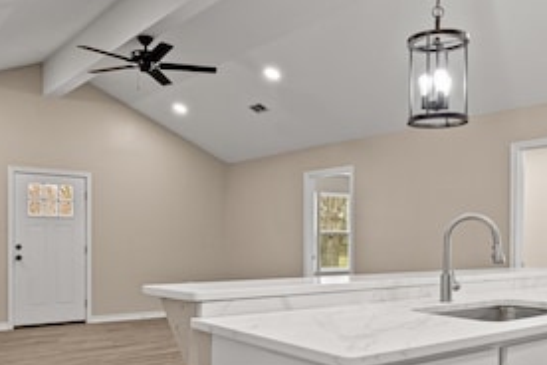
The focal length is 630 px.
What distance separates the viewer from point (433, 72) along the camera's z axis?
2560mm

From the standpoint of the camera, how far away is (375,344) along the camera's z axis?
149cm

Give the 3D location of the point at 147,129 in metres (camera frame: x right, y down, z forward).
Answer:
(-1.70, -0.69, 8.81)

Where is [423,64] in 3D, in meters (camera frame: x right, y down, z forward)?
(0.62, -0.48, 2.62)

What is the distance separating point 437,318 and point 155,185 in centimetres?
722

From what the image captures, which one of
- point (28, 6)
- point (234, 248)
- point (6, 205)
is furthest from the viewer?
point (234, 248)

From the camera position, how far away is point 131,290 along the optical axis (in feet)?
27.8

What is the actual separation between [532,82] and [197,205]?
526cm

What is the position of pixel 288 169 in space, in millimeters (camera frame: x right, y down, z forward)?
(213, -149, 8471)

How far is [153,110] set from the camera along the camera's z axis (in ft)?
28.1

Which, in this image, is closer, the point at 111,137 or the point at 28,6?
the point at 28,6

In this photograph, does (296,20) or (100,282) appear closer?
(296,20)

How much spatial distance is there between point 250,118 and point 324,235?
6.66ft

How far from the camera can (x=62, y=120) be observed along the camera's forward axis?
8146mm

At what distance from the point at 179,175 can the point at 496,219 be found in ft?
15.6

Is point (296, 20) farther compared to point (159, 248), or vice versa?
point (159, 248)

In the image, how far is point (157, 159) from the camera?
887 centimetres

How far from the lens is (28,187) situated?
7.89 meters

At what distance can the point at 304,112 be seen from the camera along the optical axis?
23.4 feet

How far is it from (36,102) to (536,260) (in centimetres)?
629

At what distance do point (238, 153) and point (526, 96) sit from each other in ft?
14.7

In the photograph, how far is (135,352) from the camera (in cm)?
600

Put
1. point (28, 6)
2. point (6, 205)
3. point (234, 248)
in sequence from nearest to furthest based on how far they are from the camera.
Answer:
point (28, 6) < point (6, 205) < point (234, 248)
